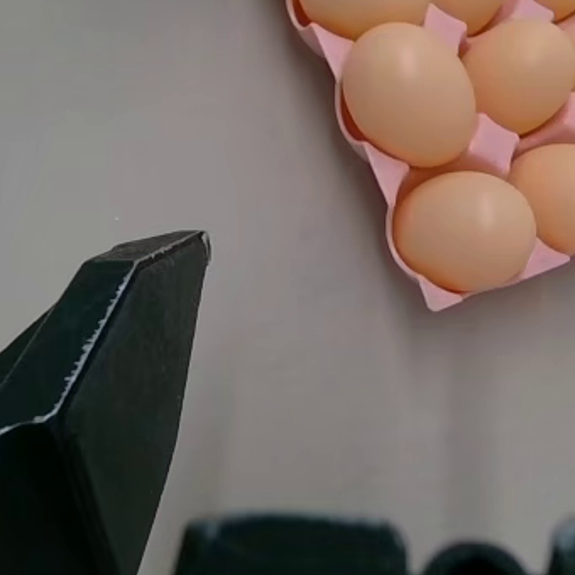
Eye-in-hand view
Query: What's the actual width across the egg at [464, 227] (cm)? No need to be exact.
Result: 4
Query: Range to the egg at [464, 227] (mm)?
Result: 205
